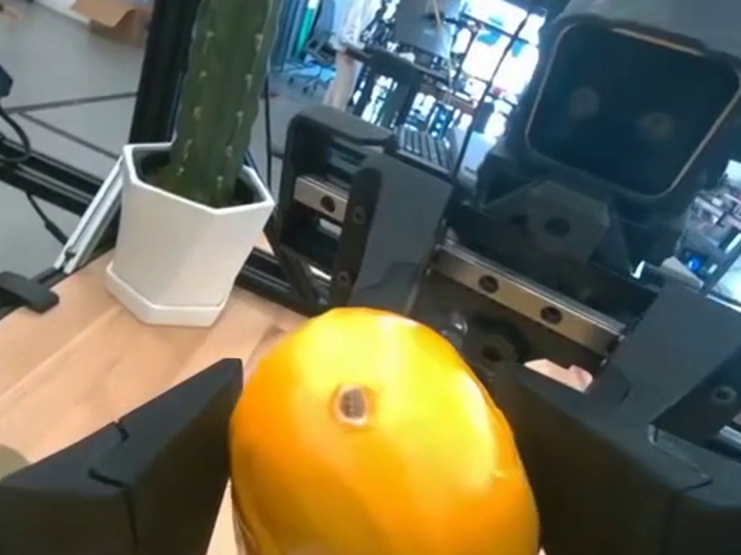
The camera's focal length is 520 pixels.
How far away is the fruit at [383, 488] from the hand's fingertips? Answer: ~4.3 centimeters.
